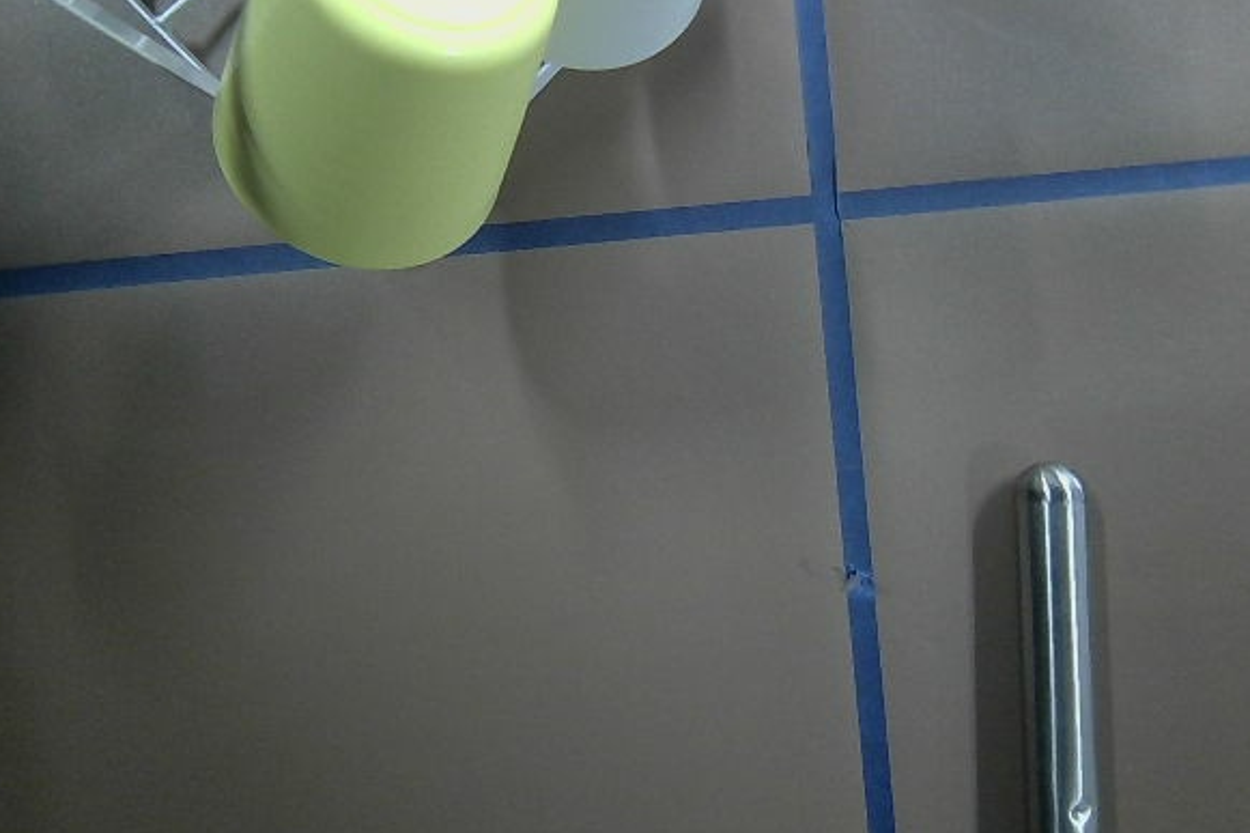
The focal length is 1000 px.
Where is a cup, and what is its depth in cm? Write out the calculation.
Position in the image: (399, 18)
Opposite edges: (246, 11), (528, 97)
Size in pixels = √((528 − 246)² + (97 − 11)²) = 295 px
True size ≈ 6.1 cm
Distance from the camera = focal length × true size ÷ size in pixels = 1000 × 6.1 ÷ 295 = 20.7 cm
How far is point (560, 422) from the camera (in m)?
0.352
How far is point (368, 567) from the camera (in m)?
0.352
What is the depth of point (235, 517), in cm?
34.9
